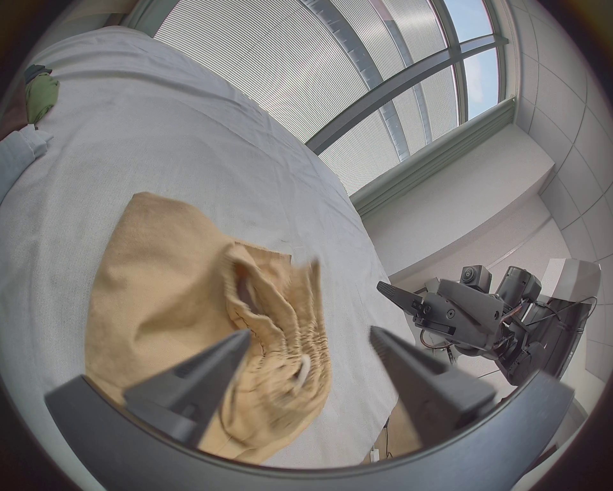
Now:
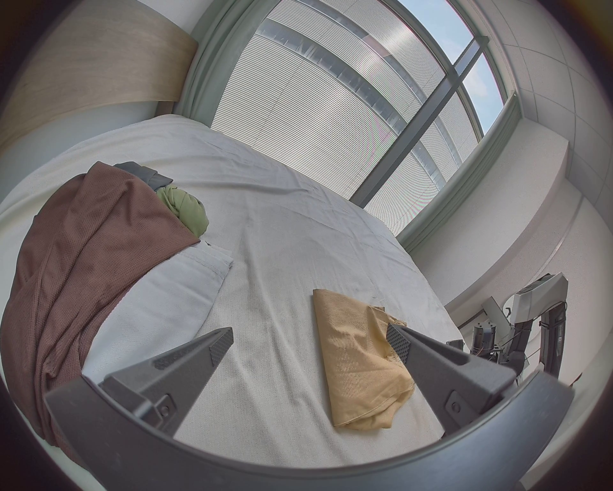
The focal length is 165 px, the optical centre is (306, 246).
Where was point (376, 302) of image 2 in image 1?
[284, 248]
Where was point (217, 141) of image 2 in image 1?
[150, 47]
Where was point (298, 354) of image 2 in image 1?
[59, 307]
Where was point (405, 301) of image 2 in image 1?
[339, 259]
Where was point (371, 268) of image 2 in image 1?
[297, 205]
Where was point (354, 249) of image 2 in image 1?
[279, 177]
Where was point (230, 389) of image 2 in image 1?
out of view
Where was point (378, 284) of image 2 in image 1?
[301, 227]
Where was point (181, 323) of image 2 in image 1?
out of view
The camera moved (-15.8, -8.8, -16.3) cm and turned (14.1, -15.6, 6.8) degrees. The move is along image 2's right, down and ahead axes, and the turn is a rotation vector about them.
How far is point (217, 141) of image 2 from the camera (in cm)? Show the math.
In image 1: (150, 47)
Lens distortion: too large to triangulate
Depth by eye ≈ 68.6 cm
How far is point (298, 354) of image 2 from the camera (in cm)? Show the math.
In image 1: (59, 307)
Lens distortion: too large to triangulate
Depth by eye ≈ 23.3 cm
